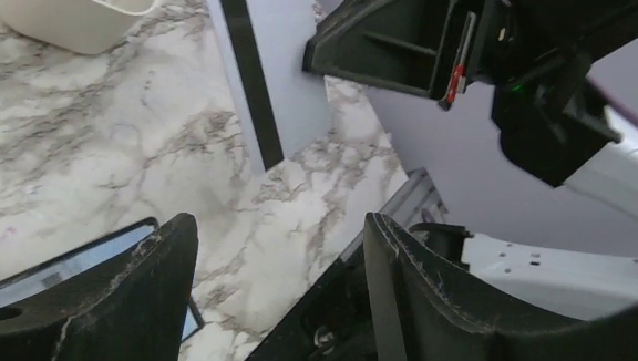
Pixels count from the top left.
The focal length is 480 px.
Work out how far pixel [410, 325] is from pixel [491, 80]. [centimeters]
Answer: 28.0 cm
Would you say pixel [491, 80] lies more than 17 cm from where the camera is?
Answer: Yep
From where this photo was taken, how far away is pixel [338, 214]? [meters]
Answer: 0.610 m
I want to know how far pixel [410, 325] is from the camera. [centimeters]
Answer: 9.2 cm
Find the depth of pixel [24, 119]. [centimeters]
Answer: 34.7 cm
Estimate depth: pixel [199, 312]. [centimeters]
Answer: 40.8 cm
